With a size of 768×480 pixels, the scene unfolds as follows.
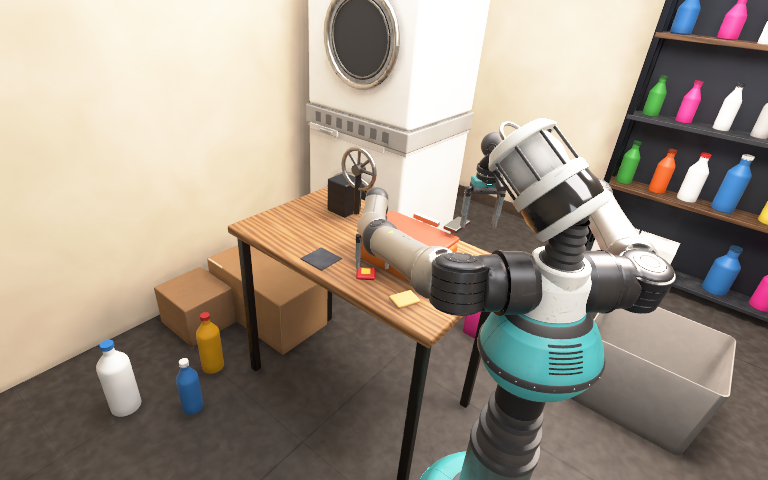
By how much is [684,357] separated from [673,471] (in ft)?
1.69

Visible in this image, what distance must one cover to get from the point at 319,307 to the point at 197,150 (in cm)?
94.8

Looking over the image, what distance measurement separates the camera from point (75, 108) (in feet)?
5.45

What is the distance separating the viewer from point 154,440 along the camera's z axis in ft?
5.53

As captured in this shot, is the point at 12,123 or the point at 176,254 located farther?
the point at 176,254

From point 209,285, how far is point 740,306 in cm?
293.6

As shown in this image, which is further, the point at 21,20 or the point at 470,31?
the point at 470,31

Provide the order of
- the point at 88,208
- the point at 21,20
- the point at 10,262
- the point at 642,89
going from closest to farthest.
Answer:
1. the point at 21,20
2. the point at 10,262
3. the point at 88,208
4. the point at 642,89

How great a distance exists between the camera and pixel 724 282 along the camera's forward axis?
8.532ft

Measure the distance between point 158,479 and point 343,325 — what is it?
40.51 inches

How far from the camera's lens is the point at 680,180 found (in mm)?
2674

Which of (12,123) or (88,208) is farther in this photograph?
(88,208)

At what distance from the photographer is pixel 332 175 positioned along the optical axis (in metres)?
2.47

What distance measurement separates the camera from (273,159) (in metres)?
2.51

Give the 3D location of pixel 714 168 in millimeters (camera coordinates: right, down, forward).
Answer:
(1887, -408, 2550)

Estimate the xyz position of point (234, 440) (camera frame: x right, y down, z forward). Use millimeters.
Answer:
(-572, 768, 1710)

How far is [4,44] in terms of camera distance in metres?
1.44

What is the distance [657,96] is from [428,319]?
6.968ft

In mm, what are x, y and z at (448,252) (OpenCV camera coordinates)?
(123, 24, 849)

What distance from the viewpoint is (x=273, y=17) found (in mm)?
2181

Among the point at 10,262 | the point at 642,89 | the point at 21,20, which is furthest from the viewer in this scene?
the point at 642,89

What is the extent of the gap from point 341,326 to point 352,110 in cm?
109.4

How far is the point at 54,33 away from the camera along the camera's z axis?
153.1 centimetres
